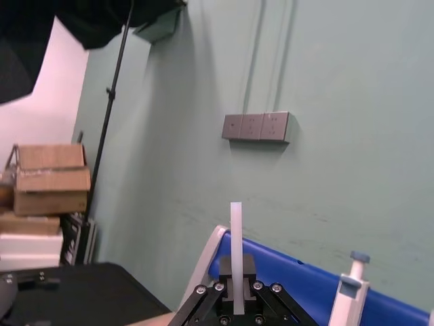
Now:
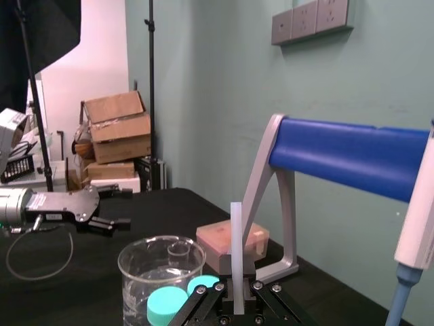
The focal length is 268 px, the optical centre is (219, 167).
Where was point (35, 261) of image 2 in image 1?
out of view
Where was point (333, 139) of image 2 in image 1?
[266, 264]
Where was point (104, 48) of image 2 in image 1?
[54, 94]
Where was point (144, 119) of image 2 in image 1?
[83, 174]
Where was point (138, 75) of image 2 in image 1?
[86, 128]
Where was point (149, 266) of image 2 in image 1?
out of view
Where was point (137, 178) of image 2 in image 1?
[60, 237]
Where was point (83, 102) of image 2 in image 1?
[16, 145]
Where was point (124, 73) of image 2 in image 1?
[71, 122]
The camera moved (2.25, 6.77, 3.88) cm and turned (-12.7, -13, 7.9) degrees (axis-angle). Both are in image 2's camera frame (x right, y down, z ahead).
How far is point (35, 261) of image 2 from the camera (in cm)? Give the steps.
In image 1: out of view, so can't triangulate
Estimated depth ≈ 47.4 cm
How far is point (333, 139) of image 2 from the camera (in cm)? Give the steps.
In image 1: (266, 264)
Lens distortion: small
Corrected for the turn = (266, 264) rotated by (12.7, 13, -7.9) degrees = (338, 194)
Parallax in y = 194 - 139 = 55 px
Pixels from centre = 194 - 167 = 27 px
Depth = (focal length · move down - pixels from centre · move ahead) / parallax = (268 · 6.77 - 27 · 3.88) / 55 = (1814.36 - 104.76) / 55 = 1709.6 / 55 = 31.1 cm
